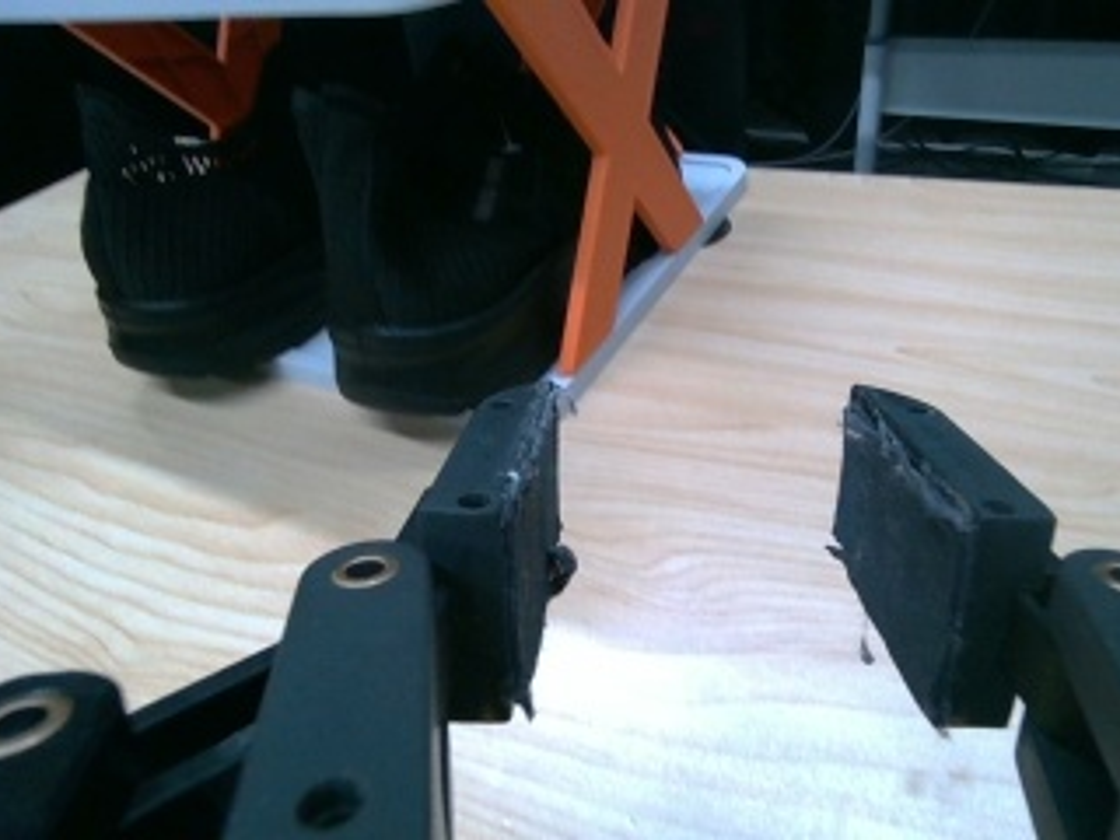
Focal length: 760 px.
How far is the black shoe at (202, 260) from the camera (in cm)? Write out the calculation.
True size ≈ 9.9 cm
Opposite edges: (199, 142), (206, 373)
Apparent size = sqrt((206 - 199)^2 + (373 - 142)^2) = 231 px
Distance = focal length * true size / apparent size = 760 * 9.9 / 231 = 32.6 cm
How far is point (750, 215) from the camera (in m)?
0.437
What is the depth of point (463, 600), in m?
0.075
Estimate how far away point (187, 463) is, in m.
0.327
